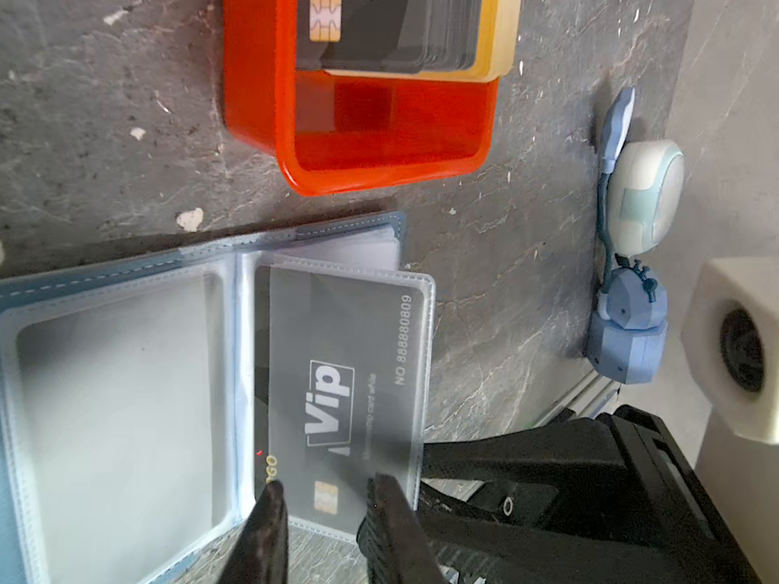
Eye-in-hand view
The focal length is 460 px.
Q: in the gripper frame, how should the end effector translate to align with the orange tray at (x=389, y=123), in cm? 2.6 right / 4.6 up
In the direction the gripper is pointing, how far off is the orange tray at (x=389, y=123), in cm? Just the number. 12.6
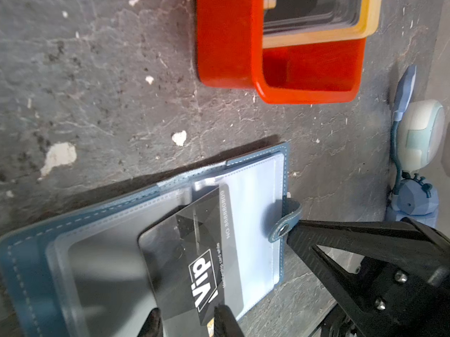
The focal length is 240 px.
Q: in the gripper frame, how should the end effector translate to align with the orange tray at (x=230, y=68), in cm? 1.6 right / 8.5 up
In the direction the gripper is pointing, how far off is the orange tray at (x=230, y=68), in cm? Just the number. 3.8
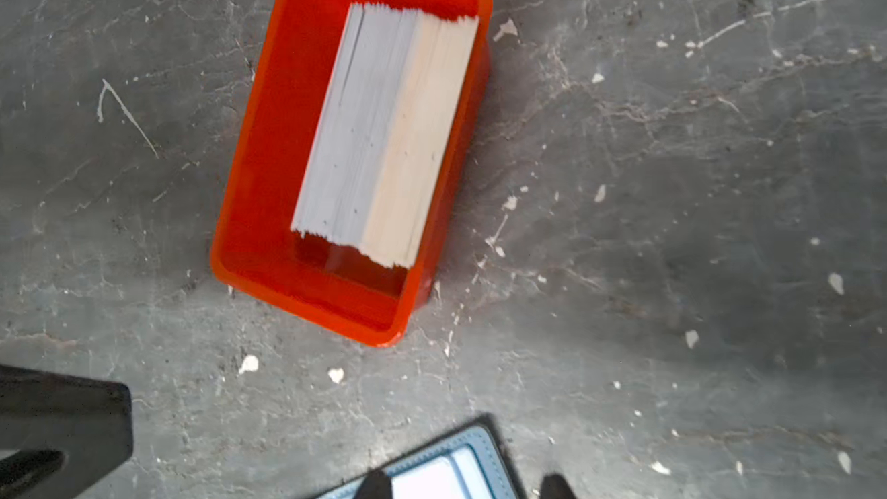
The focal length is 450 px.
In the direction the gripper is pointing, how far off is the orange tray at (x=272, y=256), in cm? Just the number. 12.3
